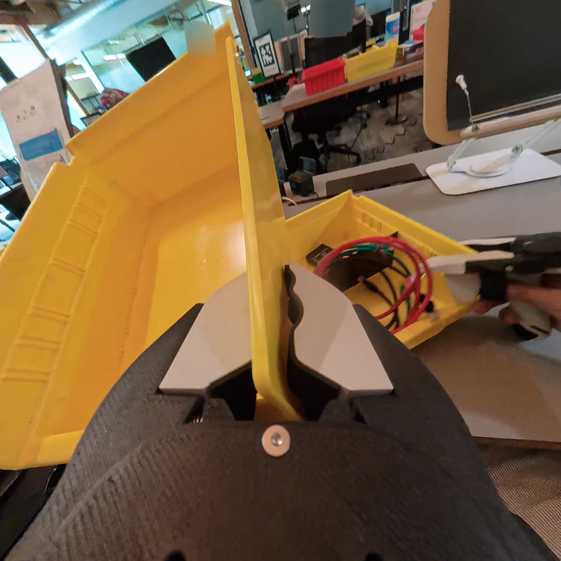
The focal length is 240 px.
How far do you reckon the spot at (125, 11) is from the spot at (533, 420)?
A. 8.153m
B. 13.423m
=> A
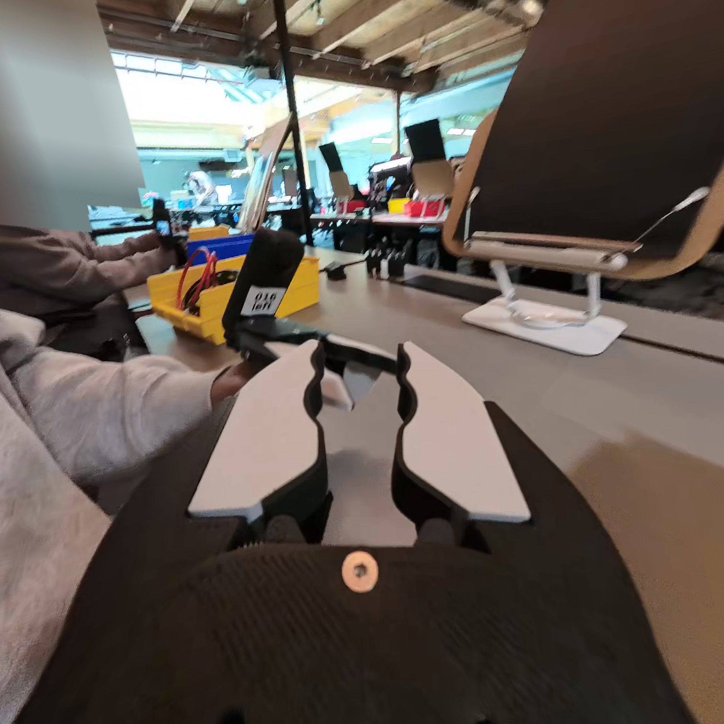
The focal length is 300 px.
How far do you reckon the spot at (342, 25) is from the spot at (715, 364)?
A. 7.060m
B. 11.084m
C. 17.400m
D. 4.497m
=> A
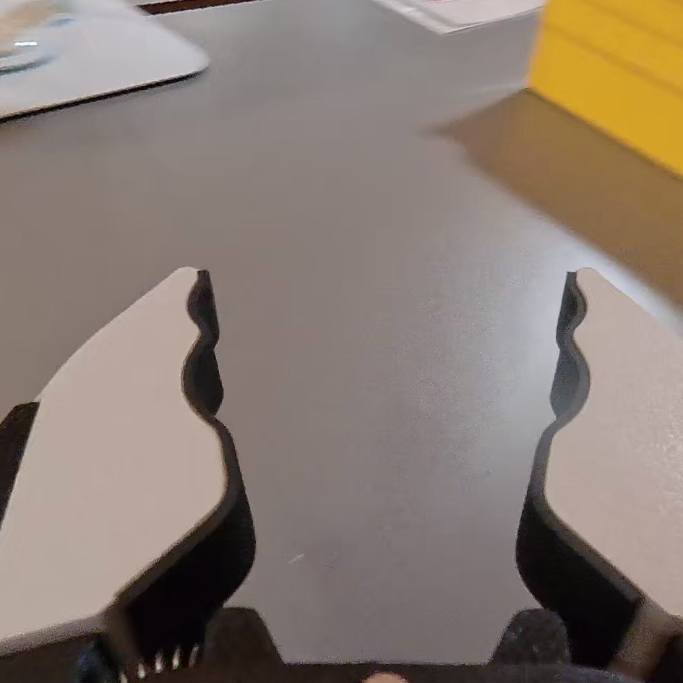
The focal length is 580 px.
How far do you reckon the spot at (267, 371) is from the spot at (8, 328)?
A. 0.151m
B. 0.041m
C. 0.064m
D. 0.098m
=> D
